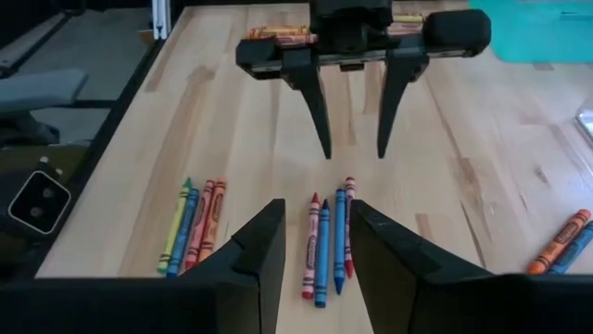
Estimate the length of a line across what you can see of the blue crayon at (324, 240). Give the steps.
Actual size ≈ 8.7 cm
Edge pixels: (319, 307), (327, 202)
Size in the image = √((327 - 319)² + (307 - 202)²) = 105 px
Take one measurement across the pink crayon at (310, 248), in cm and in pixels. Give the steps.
Actual size ≈ 8.9 cm
Edge pixels: (307, 299), (314, 194)
Size in the image = √((314 - 307)² + (299 - 194)²) = 105 px
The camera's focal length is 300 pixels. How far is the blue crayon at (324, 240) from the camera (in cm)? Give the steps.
Depth = focal length · actual size / size in the image = 300 · 8.7 / 105 = 24.9 cm
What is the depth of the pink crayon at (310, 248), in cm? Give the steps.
Depth = focal length · actual size / size in the image = 300 · 8.9 / 105 = 25.4 cm
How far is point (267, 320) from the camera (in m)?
0.068
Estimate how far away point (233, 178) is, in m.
0.297
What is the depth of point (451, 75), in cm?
38.3
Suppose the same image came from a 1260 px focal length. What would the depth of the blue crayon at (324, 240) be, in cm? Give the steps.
Depth = focal length · actual size / size in the image = 1260 · 8.7 / 105 = 104.4 cm
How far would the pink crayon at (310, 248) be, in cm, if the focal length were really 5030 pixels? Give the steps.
Depth = focal length · actual size / size in the image = 5030 · 8.9 / 105 = 426.4 cm
